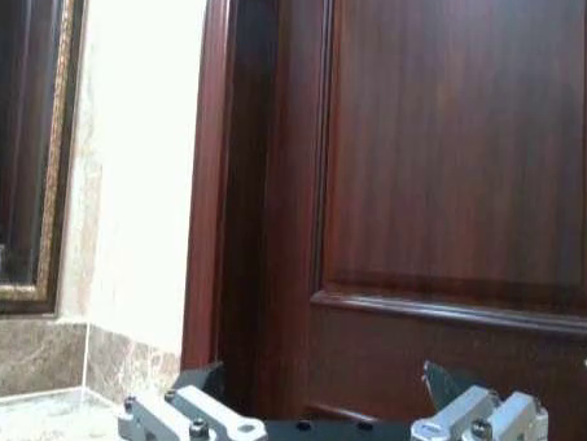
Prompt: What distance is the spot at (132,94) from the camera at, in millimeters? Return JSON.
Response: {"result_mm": 980}

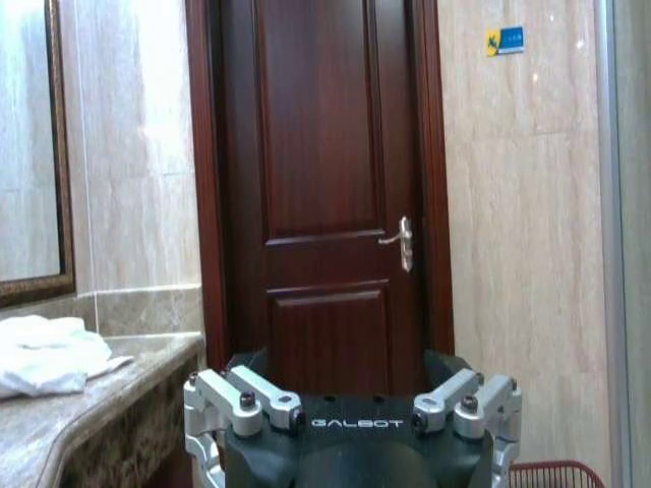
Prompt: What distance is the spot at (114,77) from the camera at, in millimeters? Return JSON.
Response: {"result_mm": 1096}

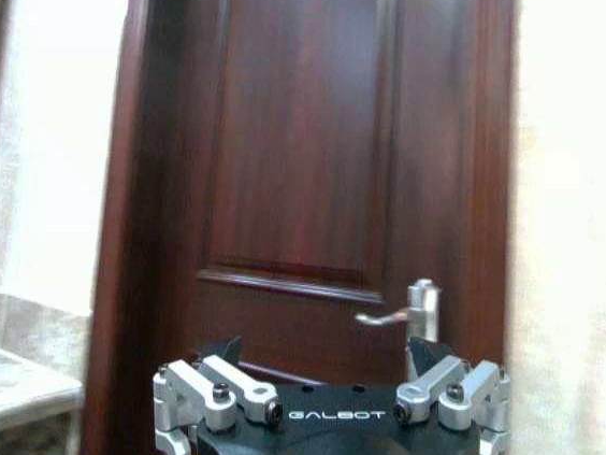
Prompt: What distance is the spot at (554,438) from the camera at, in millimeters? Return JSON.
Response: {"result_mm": 404}

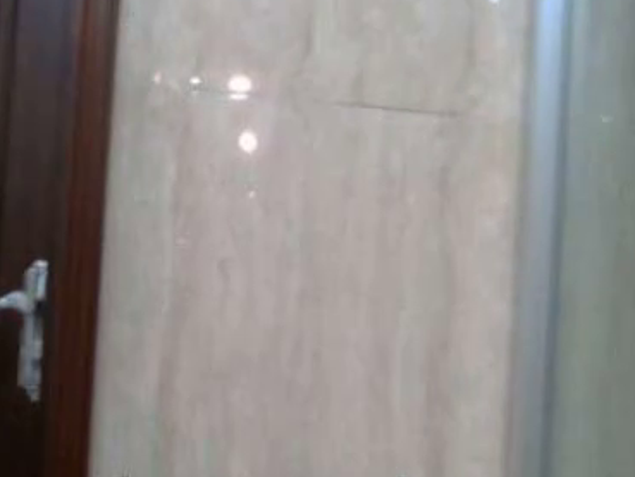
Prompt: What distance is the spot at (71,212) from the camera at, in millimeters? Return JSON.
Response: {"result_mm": 649}

